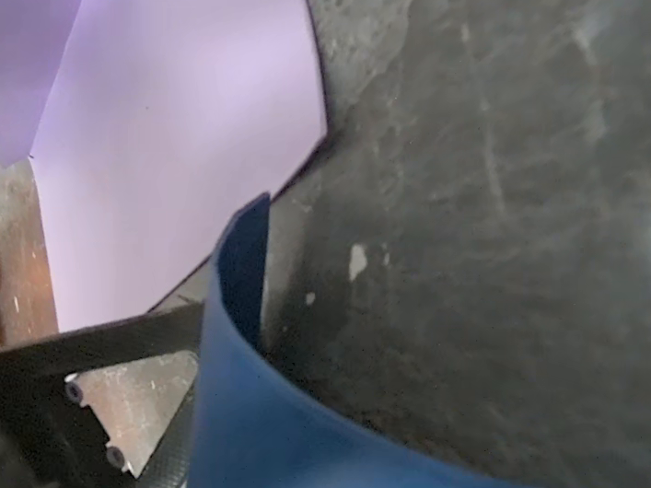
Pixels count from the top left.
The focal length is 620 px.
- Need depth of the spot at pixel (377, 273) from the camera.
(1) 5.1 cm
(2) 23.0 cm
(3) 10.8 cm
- 3
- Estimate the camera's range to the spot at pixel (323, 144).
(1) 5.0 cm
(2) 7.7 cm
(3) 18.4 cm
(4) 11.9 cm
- 4
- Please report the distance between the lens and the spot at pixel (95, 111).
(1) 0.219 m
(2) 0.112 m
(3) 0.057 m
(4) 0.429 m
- 1
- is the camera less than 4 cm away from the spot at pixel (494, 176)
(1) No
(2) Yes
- 1
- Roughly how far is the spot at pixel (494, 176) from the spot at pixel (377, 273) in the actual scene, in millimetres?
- 28 mm
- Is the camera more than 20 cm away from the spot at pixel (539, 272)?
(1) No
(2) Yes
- 1
